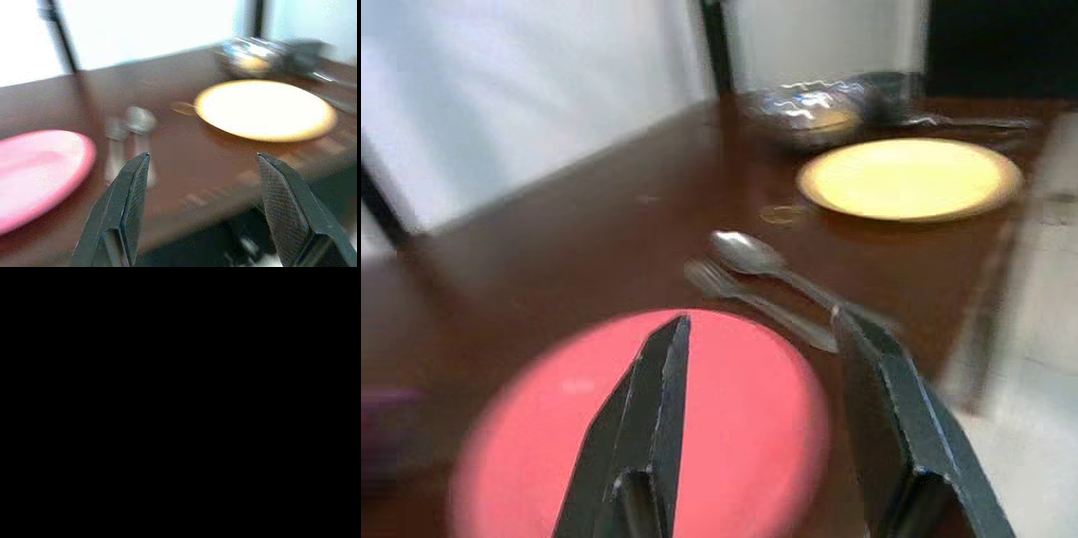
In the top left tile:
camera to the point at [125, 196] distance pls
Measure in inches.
3.0 in

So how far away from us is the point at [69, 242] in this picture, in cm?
22.2 cm

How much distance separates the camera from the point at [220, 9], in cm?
82.7 cm

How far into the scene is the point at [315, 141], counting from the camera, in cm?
32.1 cm

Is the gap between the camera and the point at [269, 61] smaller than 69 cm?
yes

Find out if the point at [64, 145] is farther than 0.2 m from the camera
yes

